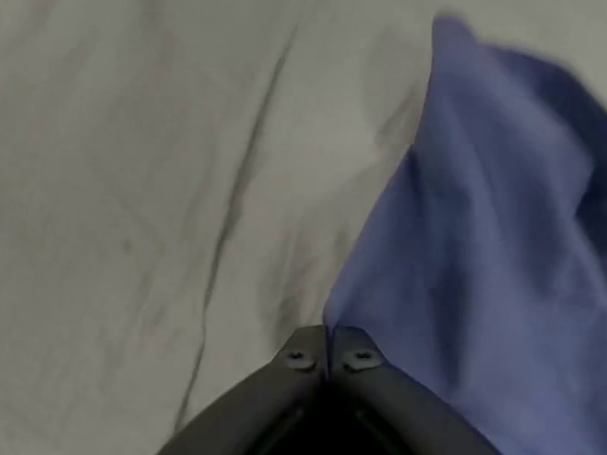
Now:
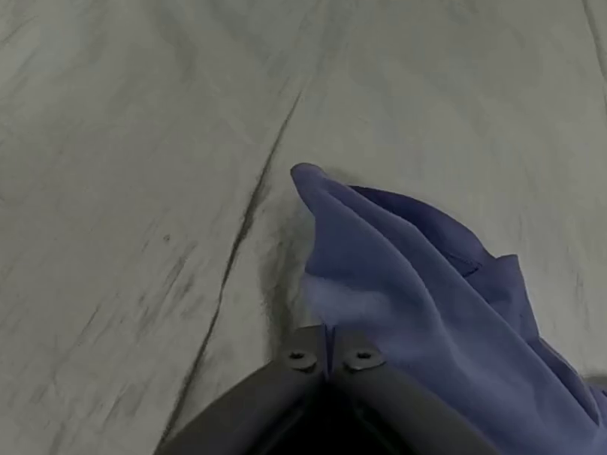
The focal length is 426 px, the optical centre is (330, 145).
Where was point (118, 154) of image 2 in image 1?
[65, 136]
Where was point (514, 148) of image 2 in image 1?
[599, 58]
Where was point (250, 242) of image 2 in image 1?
[242, 237]
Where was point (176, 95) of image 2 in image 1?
[136, 45]
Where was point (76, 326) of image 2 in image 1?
[29, 376]
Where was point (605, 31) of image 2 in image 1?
out of view
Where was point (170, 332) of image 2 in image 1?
[142, 379]
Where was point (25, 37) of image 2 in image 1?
out of view
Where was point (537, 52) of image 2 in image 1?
out of view
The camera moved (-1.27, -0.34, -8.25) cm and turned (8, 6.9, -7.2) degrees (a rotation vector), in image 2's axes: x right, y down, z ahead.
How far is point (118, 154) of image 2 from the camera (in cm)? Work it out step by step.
In image 1: (65, 136)
Lens distortion: too large to triangulate
Depth by eye ≈ 23.8 cm
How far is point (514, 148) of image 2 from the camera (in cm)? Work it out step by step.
In image 1: (599, 58)
Lens distortion: too large to triangulate
Depth by eye ≈ 32.0 cm
